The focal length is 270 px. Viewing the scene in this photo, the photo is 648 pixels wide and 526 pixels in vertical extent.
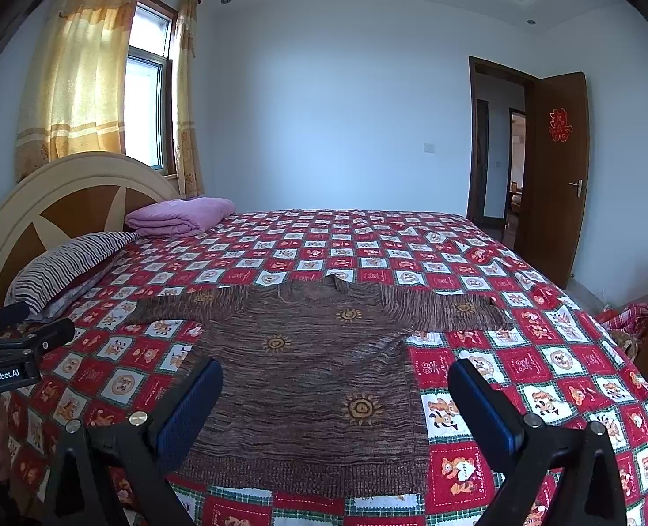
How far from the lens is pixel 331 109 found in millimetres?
1977

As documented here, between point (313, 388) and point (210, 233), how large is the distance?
1.002 meters

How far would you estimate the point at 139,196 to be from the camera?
1426 mm

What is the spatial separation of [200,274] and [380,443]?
659 mm

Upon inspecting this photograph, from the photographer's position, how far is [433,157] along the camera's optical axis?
216.1cm

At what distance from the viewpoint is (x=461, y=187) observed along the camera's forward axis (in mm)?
2262

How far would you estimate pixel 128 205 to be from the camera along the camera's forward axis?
131.9 cm

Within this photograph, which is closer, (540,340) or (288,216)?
(540,340)

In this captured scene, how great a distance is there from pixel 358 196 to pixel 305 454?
2.160 meters

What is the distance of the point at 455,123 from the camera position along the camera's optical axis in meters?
2.053

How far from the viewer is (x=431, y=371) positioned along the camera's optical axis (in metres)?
0.380

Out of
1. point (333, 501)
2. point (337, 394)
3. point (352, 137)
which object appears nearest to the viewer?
point (333, 501)

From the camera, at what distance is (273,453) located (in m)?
0.259

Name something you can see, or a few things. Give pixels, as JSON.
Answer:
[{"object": "door", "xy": [552, 190]}, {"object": "red emblem", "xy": [560, 125]}]

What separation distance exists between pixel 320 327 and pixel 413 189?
2.087 meters

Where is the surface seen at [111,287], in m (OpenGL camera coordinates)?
(-0.673, -0.065, -0.643)

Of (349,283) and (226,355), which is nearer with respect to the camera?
(226,355)

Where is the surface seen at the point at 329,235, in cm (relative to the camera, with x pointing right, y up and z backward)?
(2.2, 10.7, -104.9)
